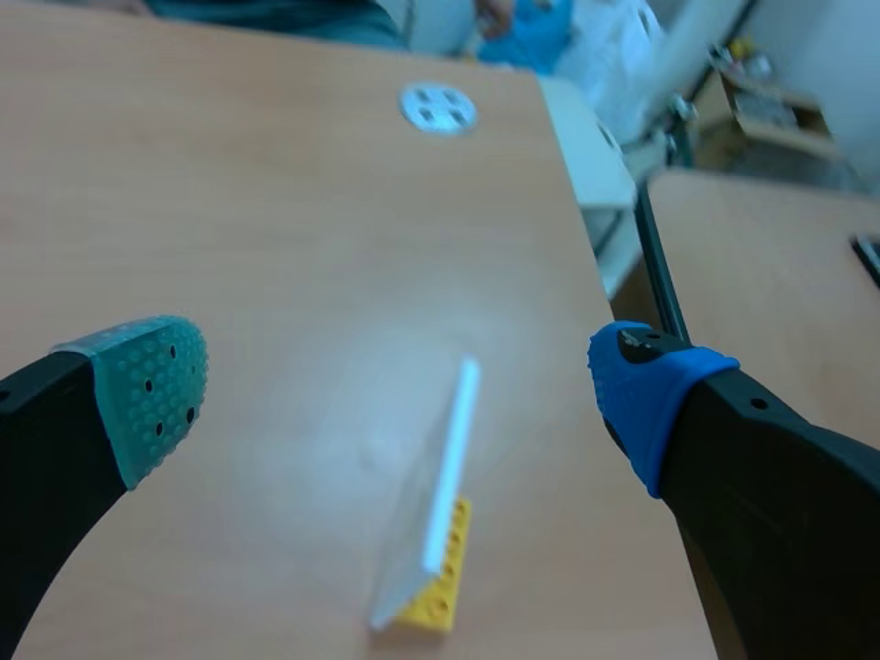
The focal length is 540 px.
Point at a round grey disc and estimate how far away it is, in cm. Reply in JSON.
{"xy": [435, 106], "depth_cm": 51.9}
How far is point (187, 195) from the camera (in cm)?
40.0
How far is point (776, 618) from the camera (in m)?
0.072
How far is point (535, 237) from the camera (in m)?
0.444
